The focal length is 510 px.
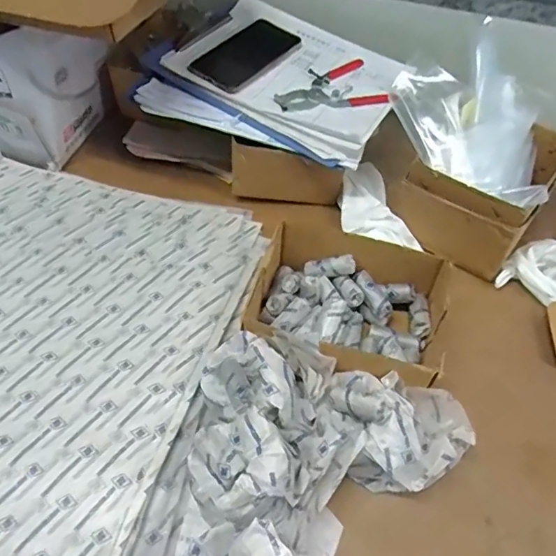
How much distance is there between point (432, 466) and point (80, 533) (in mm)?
312

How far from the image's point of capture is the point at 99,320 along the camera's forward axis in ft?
1.898

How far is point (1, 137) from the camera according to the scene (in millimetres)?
751

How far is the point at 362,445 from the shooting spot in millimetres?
440

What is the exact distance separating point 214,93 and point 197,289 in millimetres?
271

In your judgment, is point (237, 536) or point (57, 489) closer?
point (237, 536)

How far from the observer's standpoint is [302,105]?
67.7cm

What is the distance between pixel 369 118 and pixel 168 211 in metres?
0.297

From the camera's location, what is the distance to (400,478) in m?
0.441

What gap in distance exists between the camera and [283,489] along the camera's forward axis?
16.72 inches

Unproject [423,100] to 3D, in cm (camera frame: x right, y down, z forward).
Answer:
(17.6, -21.5, 62.0)

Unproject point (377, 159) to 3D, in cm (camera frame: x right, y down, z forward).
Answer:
(16.3, -19.4, 83.9)

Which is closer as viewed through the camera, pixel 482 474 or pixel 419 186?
pixel 482 474

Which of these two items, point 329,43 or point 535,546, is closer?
point 535,546

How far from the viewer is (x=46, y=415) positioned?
0.511 m

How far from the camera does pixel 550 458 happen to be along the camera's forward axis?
511 mm

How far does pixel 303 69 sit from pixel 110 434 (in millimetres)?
533

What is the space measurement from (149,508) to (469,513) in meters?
0.297

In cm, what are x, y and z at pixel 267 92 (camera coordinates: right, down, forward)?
(-1.4, -24.8, 68.4)

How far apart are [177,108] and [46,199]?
8.84 inches

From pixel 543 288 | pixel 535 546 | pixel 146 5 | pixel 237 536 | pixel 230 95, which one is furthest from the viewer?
pixel 230 95

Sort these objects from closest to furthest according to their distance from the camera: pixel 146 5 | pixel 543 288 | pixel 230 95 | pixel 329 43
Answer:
pixel 146 5 < pixel 543 288 < pixel 230 95 < pixel 329 43

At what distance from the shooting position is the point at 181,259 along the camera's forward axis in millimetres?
641
